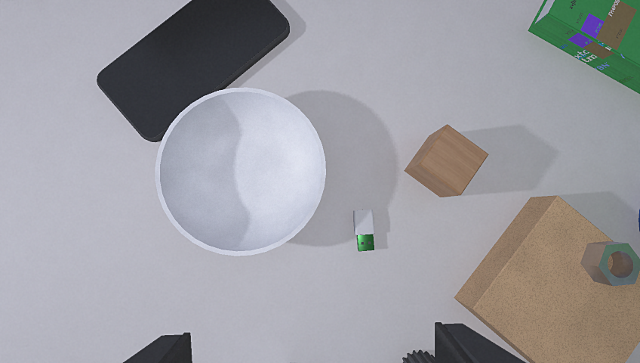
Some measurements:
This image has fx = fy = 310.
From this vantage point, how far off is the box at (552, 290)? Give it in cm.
21.0 centimetres
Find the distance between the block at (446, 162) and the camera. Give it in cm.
21.0 centimetres
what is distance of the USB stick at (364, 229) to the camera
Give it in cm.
23.1 centimetres
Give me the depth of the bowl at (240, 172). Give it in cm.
23.5 centimetres
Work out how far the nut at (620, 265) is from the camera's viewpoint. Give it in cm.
20.8 centimetres
